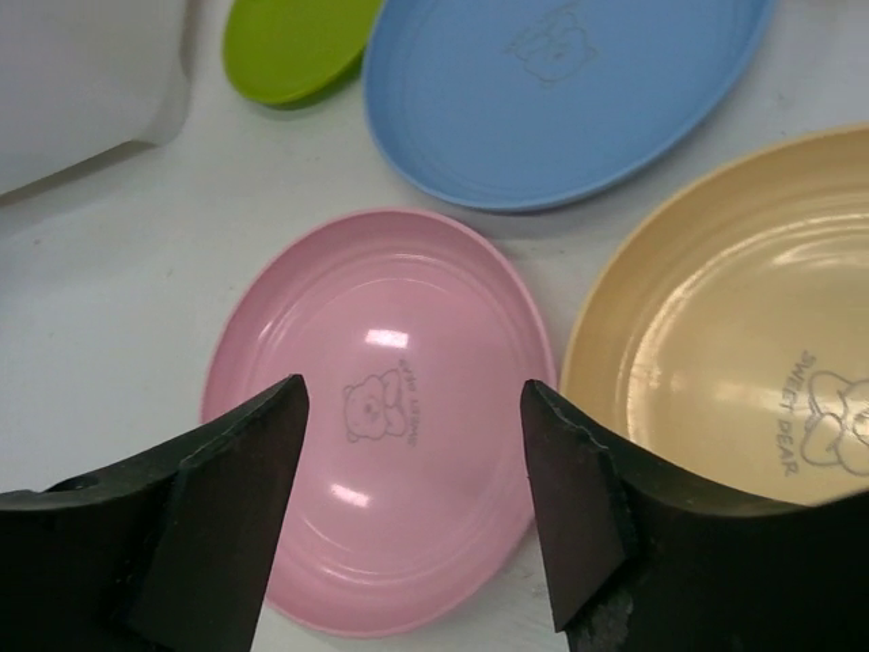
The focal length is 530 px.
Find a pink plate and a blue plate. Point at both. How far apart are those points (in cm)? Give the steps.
Pink plate: at (409, 325), depth ≈ 27.3 cm
Blue plate: at (508, 105), depth ≈ 27.6 cm
Gap in the image plane ≈ 12.6 cm
Depth gap = 27.6 − 27.3 = 0.3 cm
Straight-line distance = √(gap in the image plane² + depth gap²) = √(12.6² + 0.3²) = 12.6 cm
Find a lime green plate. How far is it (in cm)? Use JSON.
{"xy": [288, 48], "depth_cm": 36.3}
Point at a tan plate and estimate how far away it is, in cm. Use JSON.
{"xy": [720, 347], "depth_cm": 20.7}
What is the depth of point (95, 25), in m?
0.338
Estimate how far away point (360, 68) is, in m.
0.333
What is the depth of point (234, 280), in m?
0.344
